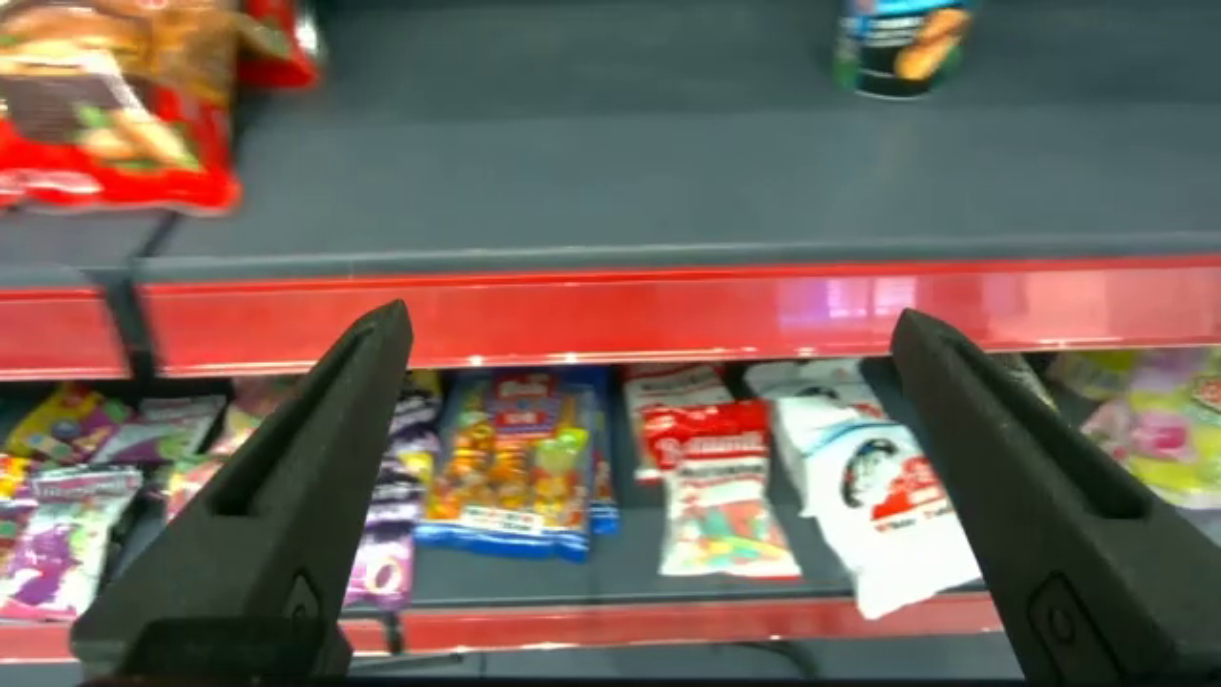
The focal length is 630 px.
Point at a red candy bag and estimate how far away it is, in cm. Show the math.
Position in the image: (706, 439)
Opposite edges: (711, 407), (730, 574)
Apparent size = sqrt((730 - 711)^2 + (574 - 407)^2) = 168 px
Physical size: about 14.5 cm
Distance from the camera = focal length * physical size / apparent size = 630 * 14.5 / 168 = 54.4 cm
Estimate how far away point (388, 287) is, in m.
0.23
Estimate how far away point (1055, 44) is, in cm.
34.2
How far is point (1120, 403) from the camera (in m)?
0.55
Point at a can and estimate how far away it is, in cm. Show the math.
Position in the image: (901, 35)
Opposite edges: (836, 49), (960, 49)
Apparent size = 960 - 836 = 124 px
Physical size: about 5.6 cm
Distance from the camera = focal length * physical size / apparent size = 630 * 5.6 / 124 = 28.5 cm
